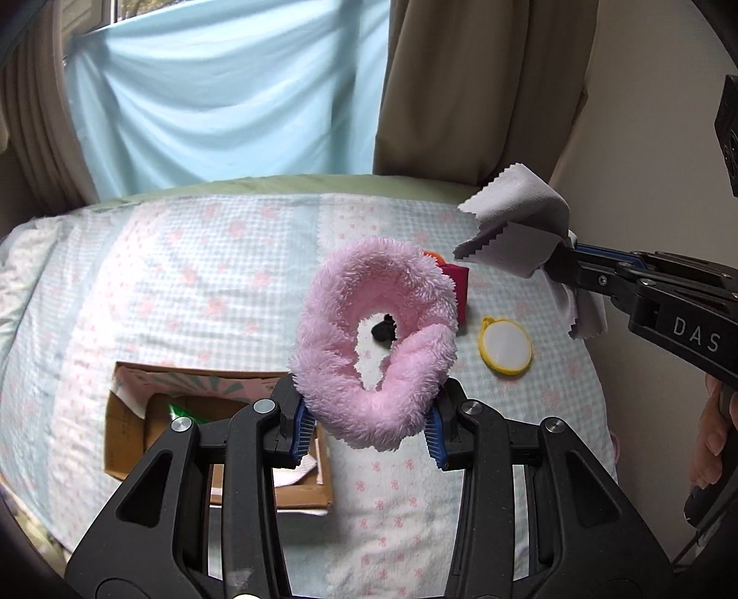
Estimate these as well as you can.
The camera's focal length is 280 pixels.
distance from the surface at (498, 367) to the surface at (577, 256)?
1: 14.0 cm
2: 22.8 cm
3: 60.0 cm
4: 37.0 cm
4
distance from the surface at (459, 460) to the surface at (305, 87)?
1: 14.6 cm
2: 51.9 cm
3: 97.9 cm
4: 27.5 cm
3
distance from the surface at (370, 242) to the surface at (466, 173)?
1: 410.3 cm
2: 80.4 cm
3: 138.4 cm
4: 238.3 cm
2
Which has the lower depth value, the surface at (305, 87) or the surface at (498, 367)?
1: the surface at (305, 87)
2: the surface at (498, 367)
2
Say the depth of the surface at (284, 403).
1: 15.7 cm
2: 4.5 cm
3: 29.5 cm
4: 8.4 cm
4
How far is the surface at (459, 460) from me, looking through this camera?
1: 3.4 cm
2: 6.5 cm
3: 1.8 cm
2
